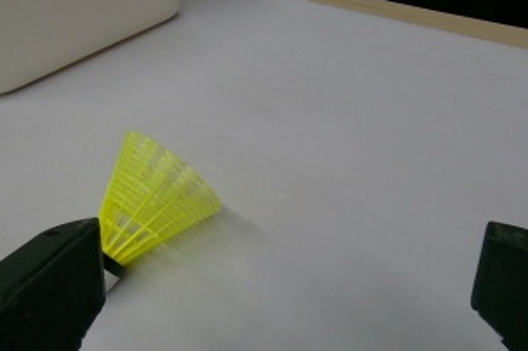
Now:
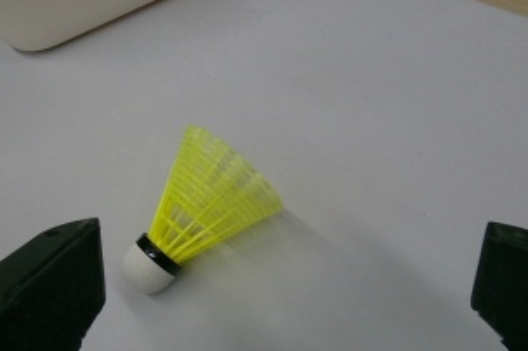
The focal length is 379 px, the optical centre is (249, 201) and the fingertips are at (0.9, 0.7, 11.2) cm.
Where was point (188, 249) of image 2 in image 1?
[128, 249]
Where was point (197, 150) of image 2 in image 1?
[130, 151]
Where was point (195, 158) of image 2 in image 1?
[129, 159]
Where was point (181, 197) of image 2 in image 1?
[118, 196]
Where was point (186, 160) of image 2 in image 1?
[122, 163]
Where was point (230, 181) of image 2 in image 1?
[163, 177]
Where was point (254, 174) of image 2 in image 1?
[186, 169]
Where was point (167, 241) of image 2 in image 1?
[107, 242]
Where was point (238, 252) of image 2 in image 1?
[183, 252]
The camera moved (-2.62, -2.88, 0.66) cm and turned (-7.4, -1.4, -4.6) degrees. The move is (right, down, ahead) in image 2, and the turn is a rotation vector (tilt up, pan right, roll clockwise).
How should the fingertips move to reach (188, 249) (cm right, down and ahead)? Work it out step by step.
Match in image 1: (128, 249)
Lens distortion: small
Without the rotation = (128, 249) rotated by (7.4, 1.4, 4.6) degrees = (137, 190)
Shift in y = 190 - 249 = -59 px
Pixels from centre = 190 - 201 = -11 px
Depth = (focal length · move down - pixels from centre · move ahead) / shift = (379 · (-2.88) - (-11) · 0.66) / (-59) = (-1091.52 - (-7.26)) / (-59) = -1084.26 / (-59) = 18.4 cm
Right of the camera = (x - centre x) · depth / focal length = (188 - 249) · 18.4 / 379 = -3.0 cm
Down from the camera = (y - centre y) · depth / focal length = (249 - 201) · 18.4 / 379 = 2.3 cm
From the fingertips = (right, down, depth) - fingertips = (-3.0, 2.3, 18.4) - (0.9, 0.7, 11.2) = (-3.9, 1.6, 7.2) cm
Between the fingers? no
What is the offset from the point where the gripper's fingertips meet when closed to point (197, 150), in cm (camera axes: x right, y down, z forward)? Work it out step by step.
Match in image 1: (130, 151)
Lens distortion: small
Without the rotation = (130, 151) rotated by (7.4, 1.4, 4.6) degrees = (143, 91)
Shift in y = 91 - 150 = -59 px
Pixels from centre = 91 - 201 = -110 px
Depth = (focal length · move down - pixels from centre · move ahead) / shift = (379 · (-2.88) - (-110) · 0.66) / (-59) = (-1091.52 - (-72.6)) / (-59) = -1018.92 / (-59) = 17.3 cm
Right of the camera = (x - centre x) · depth / focal length = (197 - 249) · 17.3 / 379 = -2.4 cm
Down from the camera = (y - centre y) · depth / focal length = (150 - 201) · 17.3 / 379 = -2.3 cm
From the fingertips = (right, down, depth) - fingertips = (-2.4, -2.3, 17.3) - (0.9, 0.7, 11.2) = (-3.3, -3.0, 6.1) cm
Between the fingers? no
